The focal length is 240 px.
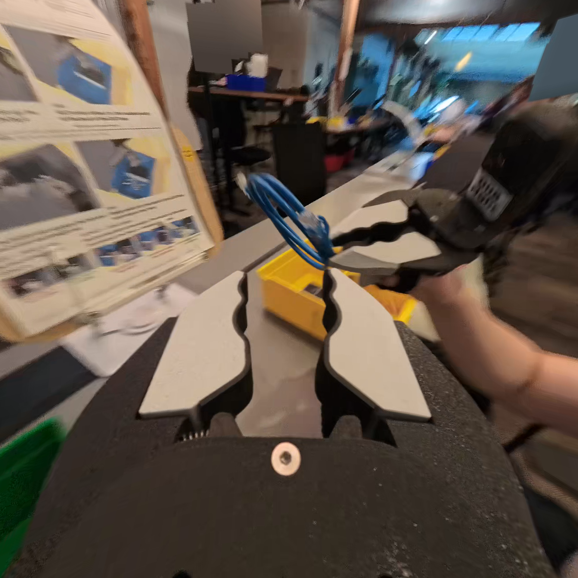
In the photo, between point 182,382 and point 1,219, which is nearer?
point 182,382

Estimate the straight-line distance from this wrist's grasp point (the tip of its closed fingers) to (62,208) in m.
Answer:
0.327

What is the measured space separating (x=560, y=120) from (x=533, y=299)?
246.7 centimetres

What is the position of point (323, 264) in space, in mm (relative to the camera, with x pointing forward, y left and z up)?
(208, -29, 21)

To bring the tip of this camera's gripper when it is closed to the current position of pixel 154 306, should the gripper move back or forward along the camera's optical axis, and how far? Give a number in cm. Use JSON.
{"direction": "forward", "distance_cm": 37.9}

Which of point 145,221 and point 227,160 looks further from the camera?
point 227,160

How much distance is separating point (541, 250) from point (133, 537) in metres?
3.764

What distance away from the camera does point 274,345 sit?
47.9 centimetres

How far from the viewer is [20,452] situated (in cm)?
23.7

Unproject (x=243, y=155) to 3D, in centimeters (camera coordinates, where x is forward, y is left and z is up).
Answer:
(280.8, 53.2, 154.2)

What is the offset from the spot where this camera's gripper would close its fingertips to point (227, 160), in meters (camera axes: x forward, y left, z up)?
(2.416, 0.645, 1.344)

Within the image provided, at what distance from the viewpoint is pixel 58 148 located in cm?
29.0

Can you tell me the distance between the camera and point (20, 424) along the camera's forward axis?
33.2cm

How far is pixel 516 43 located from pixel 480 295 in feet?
20.665

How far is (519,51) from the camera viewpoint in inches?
161.12

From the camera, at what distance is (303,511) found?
0.043 m

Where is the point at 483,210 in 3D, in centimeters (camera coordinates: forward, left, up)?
(22.1, -17.7, 7.1)

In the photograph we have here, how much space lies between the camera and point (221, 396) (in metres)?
0.066

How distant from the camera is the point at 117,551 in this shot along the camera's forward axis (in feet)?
0.125

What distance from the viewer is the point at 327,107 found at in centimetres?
379.4

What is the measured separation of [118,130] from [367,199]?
126.8 centimetres

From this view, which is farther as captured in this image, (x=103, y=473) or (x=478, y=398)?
(x=478, y=398)

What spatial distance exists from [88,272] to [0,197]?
0.105 meters

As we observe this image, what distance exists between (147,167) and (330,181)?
433.2 cm

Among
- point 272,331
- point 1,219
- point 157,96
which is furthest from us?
point 157,96

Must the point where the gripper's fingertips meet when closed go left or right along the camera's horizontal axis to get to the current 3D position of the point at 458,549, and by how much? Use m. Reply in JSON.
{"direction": "right", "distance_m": 0.029}

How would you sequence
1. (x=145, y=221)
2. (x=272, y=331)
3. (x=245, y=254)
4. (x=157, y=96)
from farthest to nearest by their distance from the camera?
(x=157, y=96)
(x=245, y=254)
(x=272, y=331)
(x=145, y=221)
